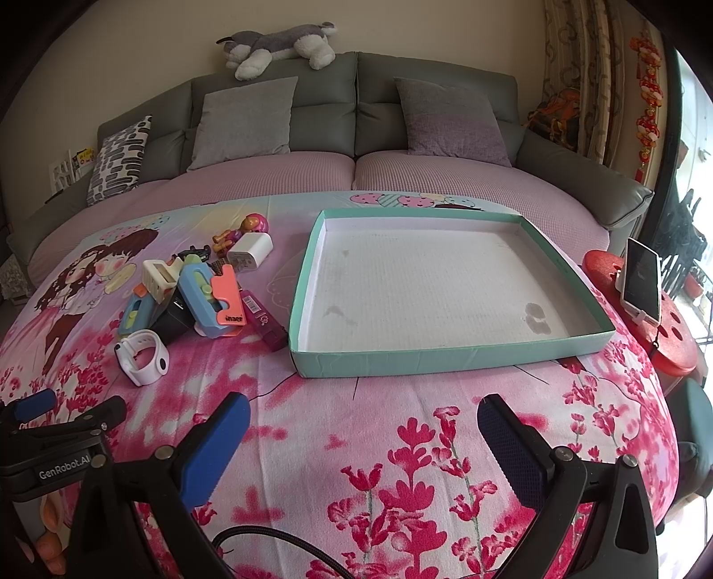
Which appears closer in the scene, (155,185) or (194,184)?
(194,184)

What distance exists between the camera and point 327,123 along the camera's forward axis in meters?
0.884

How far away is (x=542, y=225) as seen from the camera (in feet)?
1.846

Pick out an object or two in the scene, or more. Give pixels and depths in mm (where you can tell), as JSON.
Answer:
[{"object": "stand", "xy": [620, 283]}, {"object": "white plug", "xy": [250, 254], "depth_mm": 288}, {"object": "empty teal tray", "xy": [445, 361], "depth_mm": 184}, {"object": "red stool", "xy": [668, 330]}]

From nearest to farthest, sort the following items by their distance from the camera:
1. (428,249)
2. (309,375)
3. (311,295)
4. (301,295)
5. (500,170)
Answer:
(309,375), (301,295), (311,295), (428,249), (500,170)

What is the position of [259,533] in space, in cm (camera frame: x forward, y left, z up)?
(10.8, 5.6, -12.1)

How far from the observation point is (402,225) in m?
0.352

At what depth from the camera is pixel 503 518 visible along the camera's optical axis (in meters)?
0.111

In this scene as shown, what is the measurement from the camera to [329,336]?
0.741 feet

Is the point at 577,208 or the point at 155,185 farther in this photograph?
the point at 155,185

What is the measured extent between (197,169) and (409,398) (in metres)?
1.056

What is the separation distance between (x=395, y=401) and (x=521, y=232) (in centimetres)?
32.0

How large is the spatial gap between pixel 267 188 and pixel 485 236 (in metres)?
0.476

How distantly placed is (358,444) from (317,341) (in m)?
0.094

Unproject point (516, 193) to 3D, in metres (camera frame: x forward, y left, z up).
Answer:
(0.575, -0.400, 0.312)

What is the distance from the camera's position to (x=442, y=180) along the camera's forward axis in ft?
1.898

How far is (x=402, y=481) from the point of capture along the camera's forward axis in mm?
136

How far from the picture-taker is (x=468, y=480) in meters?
0.133
